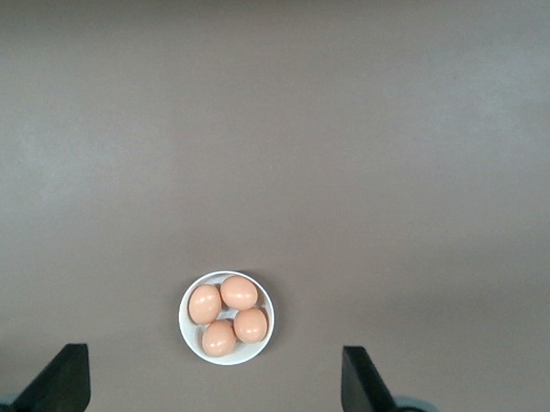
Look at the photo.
depth from camera for the surface at x=353, y=361
Roughly is fine. -> 14 centimeters.
What's the distance from my viewpoint to the surface at x=8, y=162? Roughly is fine. -> 57 centimeters.
The surface at x=530, y=264 is how far from the camera? Roughly is fine. -> 59 centimeters.
The surface at x=297, y=170 is how far from the camera? Roughly is fine. -> 57 centimeters.
Range to the surface at x=292, y=321? Roughly is fine. -> 58 centimeters.
